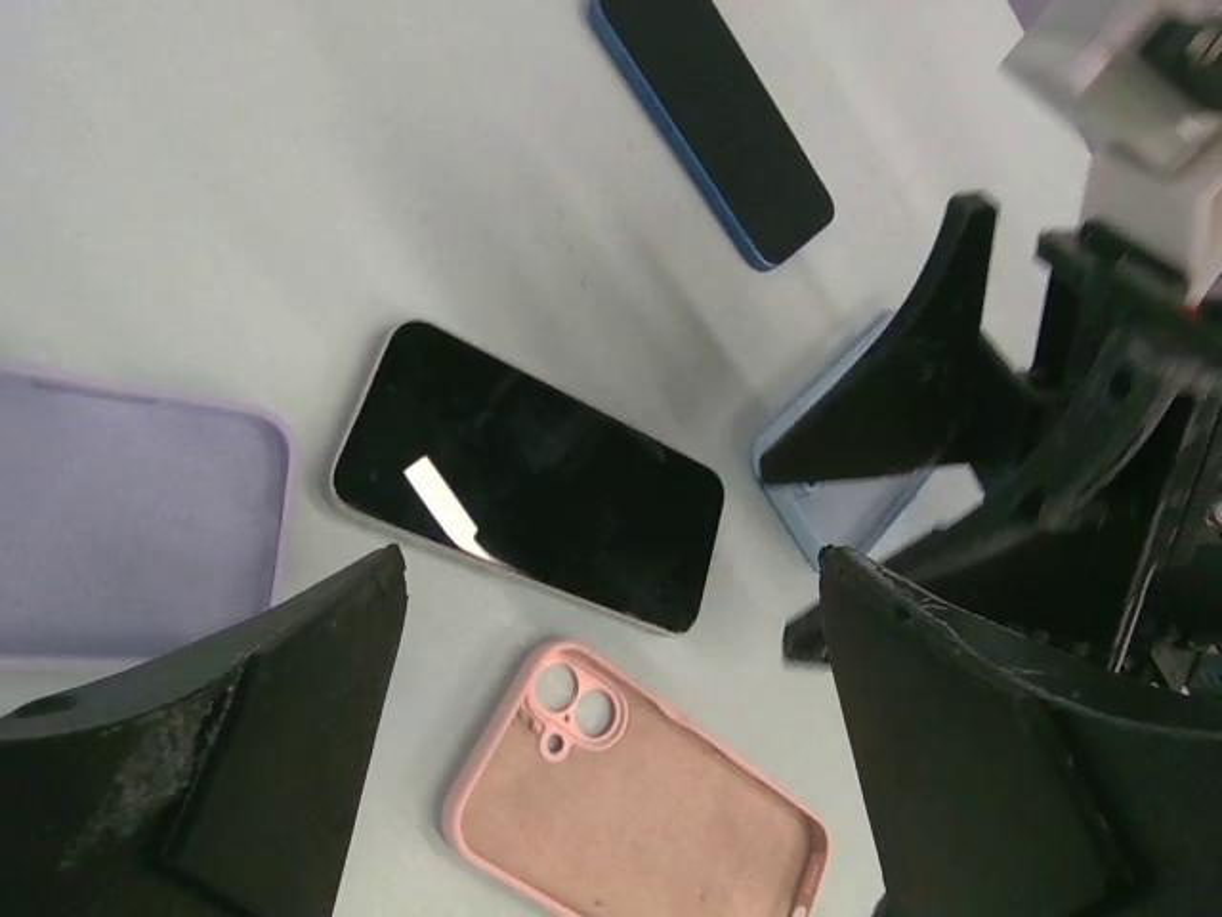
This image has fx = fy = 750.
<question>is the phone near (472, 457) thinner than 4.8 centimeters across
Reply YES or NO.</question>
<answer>NO.</answer>
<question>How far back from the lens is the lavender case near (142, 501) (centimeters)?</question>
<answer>Depth: 21 centimeters.</answer>
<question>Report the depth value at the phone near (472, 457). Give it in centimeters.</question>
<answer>I'd estimate 25 centimeters.</answer>
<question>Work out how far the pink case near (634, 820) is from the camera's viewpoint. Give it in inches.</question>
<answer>Somewhere near 10 inches.</answer>
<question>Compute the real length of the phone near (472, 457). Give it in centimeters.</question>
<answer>Around 14 centimeters, longest side.</answer>
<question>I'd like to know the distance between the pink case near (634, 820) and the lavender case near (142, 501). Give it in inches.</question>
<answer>Approximately 7 inches.</answer>
